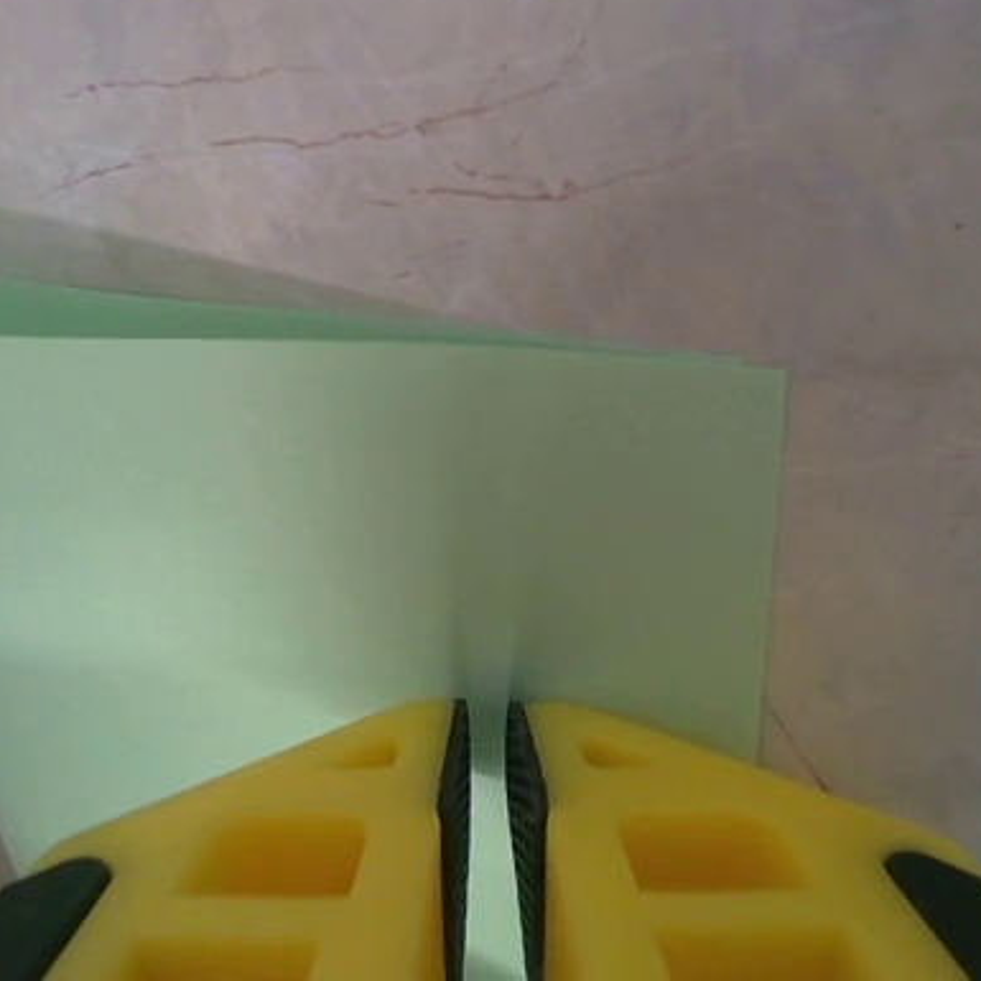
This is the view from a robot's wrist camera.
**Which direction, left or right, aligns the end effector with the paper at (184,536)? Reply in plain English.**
Relative to the end effector, the paper at (184,536) falls on the left.

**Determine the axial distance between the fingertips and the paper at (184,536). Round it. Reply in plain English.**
The gripper's remaining advance to be level with the paper at (184,536) is 1cm.

